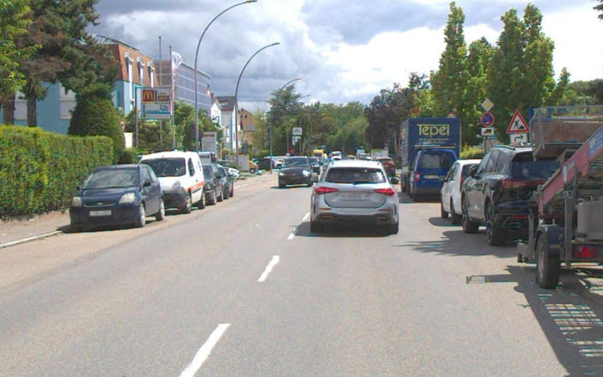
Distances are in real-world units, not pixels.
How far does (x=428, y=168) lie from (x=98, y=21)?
601 inches

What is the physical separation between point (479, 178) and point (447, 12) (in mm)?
41852

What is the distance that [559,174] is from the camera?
40.7ft

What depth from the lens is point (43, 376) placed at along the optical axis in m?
6.98

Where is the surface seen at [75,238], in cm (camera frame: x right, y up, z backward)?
(-470, -99, -2027)

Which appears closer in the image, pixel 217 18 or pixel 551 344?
pixel 551 344

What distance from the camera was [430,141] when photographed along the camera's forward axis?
3389cm

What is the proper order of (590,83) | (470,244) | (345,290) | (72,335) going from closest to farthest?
(72,335)
(345,290)
(470,244)
(590,83)

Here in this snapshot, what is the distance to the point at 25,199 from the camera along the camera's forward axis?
25106mm

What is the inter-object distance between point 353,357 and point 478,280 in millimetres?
4941

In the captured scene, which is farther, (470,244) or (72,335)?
(470,244)

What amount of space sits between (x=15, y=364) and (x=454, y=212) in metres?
16.1

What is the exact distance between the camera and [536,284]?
1145 cm

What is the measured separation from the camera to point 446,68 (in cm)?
5968

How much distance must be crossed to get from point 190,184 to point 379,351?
69.3ft

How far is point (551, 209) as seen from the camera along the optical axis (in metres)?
13.5

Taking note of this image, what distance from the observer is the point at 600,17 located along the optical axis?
61.5 feet

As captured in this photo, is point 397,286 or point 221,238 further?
point 221,238

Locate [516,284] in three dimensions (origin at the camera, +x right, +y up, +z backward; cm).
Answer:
(262, -111, -1150)

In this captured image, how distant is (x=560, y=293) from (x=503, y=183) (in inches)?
223

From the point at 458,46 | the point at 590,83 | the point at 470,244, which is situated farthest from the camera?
the point at 458,46

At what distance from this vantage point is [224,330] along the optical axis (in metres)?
8.49

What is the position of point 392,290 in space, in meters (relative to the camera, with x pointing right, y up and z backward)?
(1.07, -1.14, -11.14)
